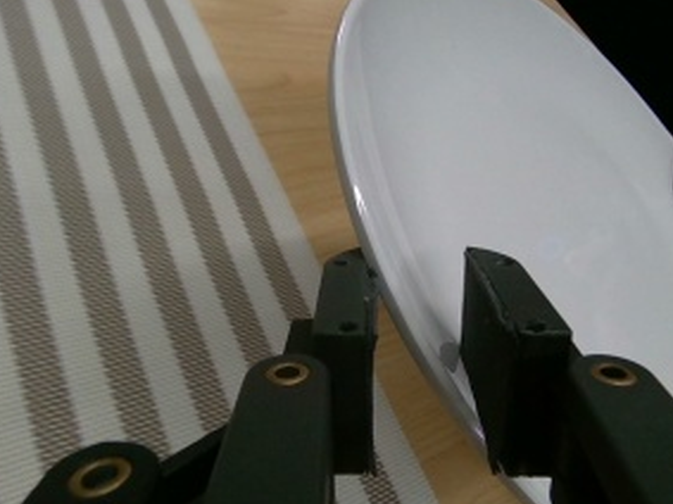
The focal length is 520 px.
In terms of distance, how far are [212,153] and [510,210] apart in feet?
0.46

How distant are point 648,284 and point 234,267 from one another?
0.16m

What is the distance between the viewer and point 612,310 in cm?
17.3

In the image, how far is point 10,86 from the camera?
0.22m

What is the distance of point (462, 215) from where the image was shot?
0.520 ft

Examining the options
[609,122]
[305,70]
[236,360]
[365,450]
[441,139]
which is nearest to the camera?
[365,450]

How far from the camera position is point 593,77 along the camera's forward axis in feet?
0.72

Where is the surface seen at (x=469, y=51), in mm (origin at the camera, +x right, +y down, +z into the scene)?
(50, -75, 192)

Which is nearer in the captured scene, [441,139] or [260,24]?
[441,139]

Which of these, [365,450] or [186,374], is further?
[186,374]

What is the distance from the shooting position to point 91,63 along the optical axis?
24.4 centimetres

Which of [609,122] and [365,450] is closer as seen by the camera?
[365,450]

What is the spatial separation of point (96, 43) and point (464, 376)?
24.0 cm

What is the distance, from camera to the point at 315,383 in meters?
0.07

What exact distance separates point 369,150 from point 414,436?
13.6 cm

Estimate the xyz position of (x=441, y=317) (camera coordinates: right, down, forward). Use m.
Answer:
(0.023, 0.014, 0.111)

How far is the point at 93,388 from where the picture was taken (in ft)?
0.55

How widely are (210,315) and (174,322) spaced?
0.01m

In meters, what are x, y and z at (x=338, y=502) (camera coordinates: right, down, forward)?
(0.001, 0.087, 0.177)

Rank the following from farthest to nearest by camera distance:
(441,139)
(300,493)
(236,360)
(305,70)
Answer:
(305,70)
(236,360)
(441,139)
(300,493)

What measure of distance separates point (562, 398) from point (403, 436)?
0.462 feet

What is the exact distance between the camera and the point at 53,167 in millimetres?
206

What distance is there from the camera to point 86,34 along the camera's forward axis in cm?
25.3
